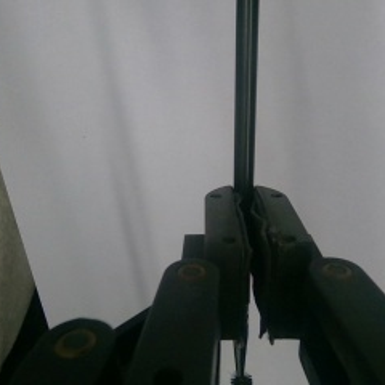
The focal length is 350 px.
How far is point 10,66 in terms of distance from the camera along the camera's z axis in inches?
8.10

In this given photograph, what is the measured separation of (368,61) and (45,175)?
206 mm

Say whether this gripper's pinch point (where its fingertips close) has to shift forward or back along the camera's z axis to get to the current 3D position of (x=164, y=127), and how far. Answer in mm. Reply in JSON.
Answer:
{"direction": "forward", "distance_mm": 99}

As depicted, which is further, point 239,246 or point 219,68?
point 219,68

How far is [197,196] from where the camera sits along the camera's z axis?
21.7cm

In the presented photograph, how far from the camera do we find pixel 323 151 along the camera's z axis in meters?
0.211

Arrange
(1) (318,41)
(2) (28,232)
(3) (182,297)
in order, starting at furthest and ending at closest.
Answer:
(2) (28,232), (1) (318,41), (3) (182,297)

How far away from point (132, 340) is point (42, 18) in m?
0.200

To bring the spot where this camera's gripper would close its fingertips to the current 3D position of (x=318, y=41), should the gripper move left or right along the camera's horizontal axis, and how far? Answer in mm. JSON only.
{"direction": "right", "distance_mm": 59}

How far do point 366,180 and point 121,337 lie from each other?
0.198m

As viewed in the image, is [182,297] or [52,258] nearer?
[182,297]

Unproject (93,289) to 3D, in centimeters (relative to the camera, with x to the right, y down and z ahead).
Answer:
(-6.3, 6.2, 22.7)

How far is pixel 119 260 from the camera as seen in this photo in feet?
0.736

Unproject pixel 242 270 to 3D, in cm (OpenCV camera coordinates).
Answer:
(1.1, 1.7, 7.5)

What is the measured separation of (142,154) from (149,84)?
0.137 ft

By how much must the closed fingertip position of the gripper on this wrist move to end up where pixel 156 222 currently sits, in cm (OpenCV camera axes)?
(-3.8, 1.2, 10.8)

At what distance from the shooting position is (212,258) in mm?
76

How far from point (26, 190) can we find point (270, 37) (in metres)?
0.172

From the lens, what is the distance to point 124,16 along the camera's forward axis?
0.658 feet

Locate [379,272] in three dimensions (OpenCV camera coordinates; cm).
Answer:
(12.4, 5.3, 22.3)

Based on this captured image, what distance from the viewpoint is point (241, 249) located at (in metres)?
0.075

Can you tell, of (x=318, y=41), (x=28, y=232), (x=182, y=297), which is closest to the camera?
(x=182, y=297)

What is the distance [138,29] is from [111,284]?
0.512 ft

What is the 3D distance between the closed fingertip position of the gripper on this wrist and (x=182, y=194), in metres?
0.108

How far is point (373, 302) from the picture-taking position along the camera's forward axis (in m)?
0.060

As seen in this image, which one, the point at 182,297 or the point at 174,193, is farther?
the point at 174,193

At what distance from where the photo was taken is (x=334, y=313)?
0.190 feet
